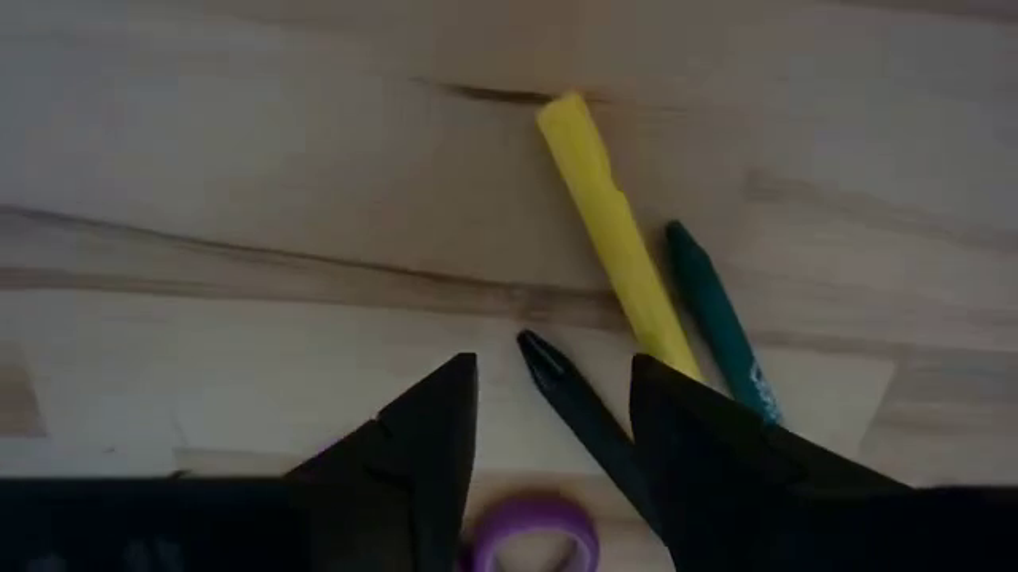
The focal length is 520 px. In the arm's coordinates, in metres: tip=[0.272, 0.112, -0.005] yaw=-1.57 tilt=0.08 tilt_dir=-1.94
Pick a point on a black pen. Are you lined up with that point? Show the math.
Black pen: at (581, 417)
Where the gripper would land: (554, 362)
Error right in the image ~ 0.006 m
Error up in the image ~ -0.014 m
Image right, in the arm's axes = (cos(yaw), sin(yaw)) = (cos(-1.57), sin(-1.57)) = (0.001, -1.000)
Image up, in the arm's axes = (-sin(yaw), cos(yaw)) = (1.000, 0.001)
Move = error right * image right + error up * image up = 0.006 * (0.001, -1.000) + (-0.014) * (1.000, 0.001) = (-0.014, -0.006) m
Target = tip + move = (0.272, 0.112) + (-0.014, -0.006) = (0.258, 0.106) m
Distance to move = sqrt((-0.014)**2 + (-0.006)**2) = 0.015 m
Lined up (within 0.02 m)? 0.015 < 0.02, so yes
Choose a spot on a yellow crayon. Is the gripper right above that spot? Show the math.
Yellow crayon: at (617, 239)
Where the gripper would land: (554, 362)
Error right in the image ~ 0.010 m
Error up in the image ~ 0.031 m
Image right, in the arm's axes = (cos(yaw), sin(yaw)) = (cos(-1.57), sin(-1.57)) = (0.001, -1.000)
Image up, in the arm's axes = (-sin(yaw), cos(yaw)) = (1.000, 0.001)
Move = error right * image right + error up * image up = 0.010 * (0.001, -1.000) + 0.031 * (1.000, 0.001) = (0.031, -0.010) m
Target = tip + move = (0.272, 0.112) + (0.031, -0.010) = (0.303, 0.102) m
Distance to move = sqrt(0.031**2 + (-0.010)**2) = 0.033 m
Lined up (within 0.02 m)? 0.033 >= 0.02, so no
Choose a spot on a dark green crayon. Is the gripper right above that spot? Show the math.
Dark green crayon: at (719, 318)
Where the gripper would land: (554, 362)
Error right in the image ~ 0.034 m
Error up in the image ~ 0.012 m
Image right, in the arm's axes = (cos(yaw), sin(yaw)) = (cos(-1.57), sin(-1.57)) = (0.001, -1.000)
Image up, in the arm's axes = (-sin(yaw), cos(yaw)) = (1.000, 0.001)
Move = error right * image right + error up * image up = 0.034 * (0.001, -1.000) + 0.012 * (1.000, 0.001) = (0.012, -0.034) m
Target = tip + move = (0.272, 0.112) + (0.012, -0.034) = (0.284, 0.078) m
Distance to move = sqrt(0.012**2 + (-0.034)**2) = 0.036 m
Lined up (within 0.02 m)? 0.036 >= 0.02, so no
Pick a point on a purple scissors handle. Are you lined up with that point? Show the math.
Purple scissors handle: at (538, 533)
Where the gripper would land: (554, 362)
Error right in the image ~ -0.003 m
Error up in the image ~ -0.058 m
Image right, in the arm's axes = (cos(yaw), sin(yaw)) = (cos(-1.57), sin(-1.57)) = (0.001, -1.000)
Image up, in the arm's axes = (-sin(yaw), cos(yaw)) = (1.000, 0.001)
Move = error right * image right + error up * image up = -0.003 * (0.001, -1.000) + (-0.058) * (1.000, 0.001) = (-0.058, 0.003) m
Target = tip + move = (0.272, 0.112) + (-0.058, 0.003) = (0.214, 0.115) m
Distance to move = sqrt((-0.058)**2 + 0.003**2) = 0.058 m
Lined up (within 0.02 m)? 0.058 >= 0.02, so no
